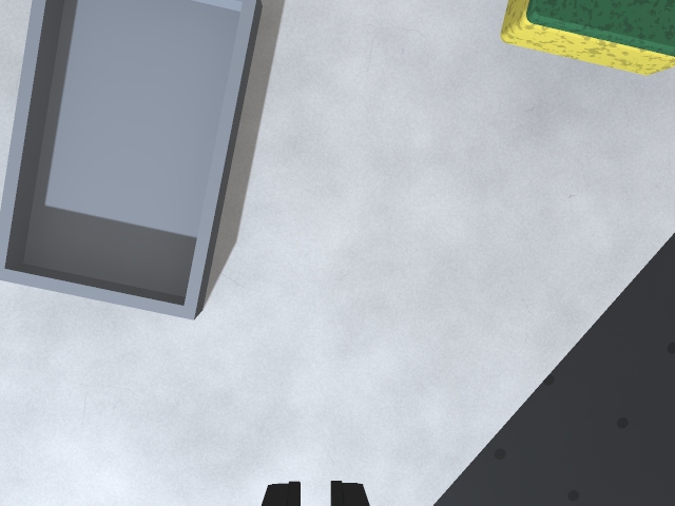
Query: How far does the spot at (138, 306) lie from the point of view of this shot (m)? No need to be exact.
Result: ~0.19 m
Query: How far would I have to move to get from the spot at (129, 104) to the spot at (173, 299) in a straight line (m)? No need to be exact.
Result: ~0.07 m
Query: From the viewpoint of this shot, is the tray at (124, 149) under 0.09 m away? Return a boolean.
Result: false
